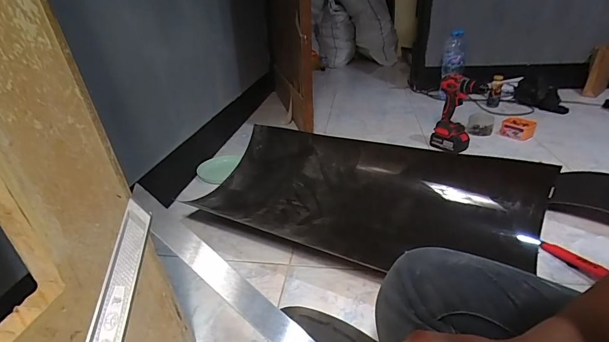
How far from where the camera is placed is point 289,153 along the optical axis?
3.352ft

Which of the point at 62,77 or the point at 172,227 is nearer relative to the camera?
the point at 172,227

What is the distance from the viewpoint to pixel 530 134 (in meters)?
1.334

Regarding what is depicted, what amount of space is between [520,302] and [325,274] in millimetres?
416

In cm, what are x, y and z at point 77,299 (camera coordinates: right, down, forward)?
(-24.1, 13.6, 37.2)

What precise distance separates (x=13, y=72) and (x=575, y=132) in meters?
1.720

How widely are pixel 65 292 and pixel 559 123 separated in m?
1.783

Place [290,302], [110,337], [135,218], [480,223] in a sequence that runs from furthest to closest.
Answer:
[480,223] → [290,302] → [135,218] → [110,337]

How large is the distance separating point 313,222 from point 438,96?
1358 millimetres

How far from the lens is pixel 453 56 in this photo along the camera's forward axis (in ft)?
6.076

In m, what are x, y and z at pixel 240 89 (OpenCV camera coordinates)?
(-0.388, -0.495, 2.138)

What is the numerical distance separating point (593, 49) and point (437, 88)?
31.38 inches

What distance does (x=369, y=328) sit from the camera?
608 millimetres

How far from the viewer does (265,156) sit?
41.27 inches

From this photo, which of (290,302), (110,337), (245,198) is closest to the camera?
(110,337)

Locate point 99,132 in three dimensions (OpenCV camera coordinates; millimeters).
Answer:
(-243, -46, 415)

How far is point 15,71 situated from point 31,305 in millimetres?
233

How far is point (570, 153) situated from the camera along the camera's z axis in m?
1.256

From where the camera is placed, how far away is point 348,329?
0.477m

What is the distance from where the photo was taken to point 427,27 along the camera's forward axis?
2.026 meters

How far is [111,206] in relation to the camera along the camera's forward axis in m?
0.431

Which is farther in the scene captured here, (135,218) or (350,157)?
(350,157)

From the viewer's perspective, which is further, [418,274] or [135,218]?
[418,274]
